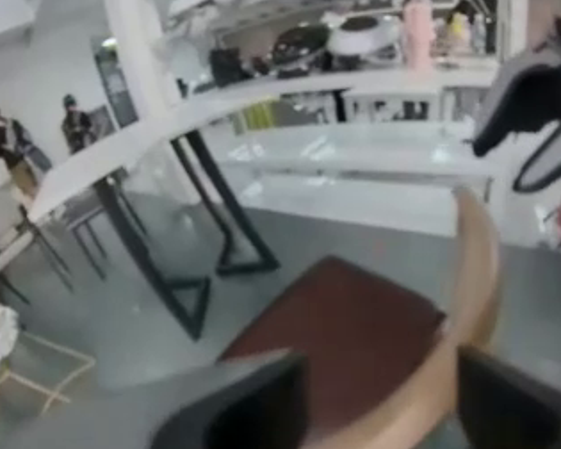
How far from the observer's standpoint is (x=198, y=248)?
1.693m

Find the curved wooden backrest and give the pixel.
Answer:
[433,359]

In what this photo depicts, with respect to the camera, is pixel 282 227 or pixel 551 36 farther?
pixel 282 227

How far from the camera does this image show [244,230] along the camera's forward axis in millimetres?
1145

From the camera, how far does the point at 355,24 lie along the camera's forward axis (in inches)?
38.63

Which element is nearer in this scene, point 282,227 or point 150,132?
point 150,132

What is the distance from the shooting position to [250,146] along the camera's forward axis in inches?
75.84

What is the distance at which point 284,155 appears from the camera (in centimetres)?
155.7

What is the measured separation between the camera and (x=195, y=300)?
4.357 ft

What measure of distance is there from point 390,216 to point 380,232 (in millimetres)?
342

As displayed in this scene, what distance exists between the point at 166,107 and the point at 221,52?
1.881 ft

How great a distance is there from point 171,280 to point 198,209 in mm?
817

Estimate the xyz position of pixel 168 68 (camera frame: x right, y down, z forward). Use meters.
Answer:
(-0.811, -1.011, 1.721)

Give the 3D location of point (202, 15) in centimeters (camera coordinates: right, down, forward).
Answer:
(-45.3, -99.1, 116.6)

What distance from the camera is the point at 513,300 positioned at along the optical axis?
72.4 cm

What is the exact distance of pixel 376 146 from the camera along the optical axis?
125.2cm

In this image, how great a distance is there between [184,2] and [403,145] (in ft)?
4.407
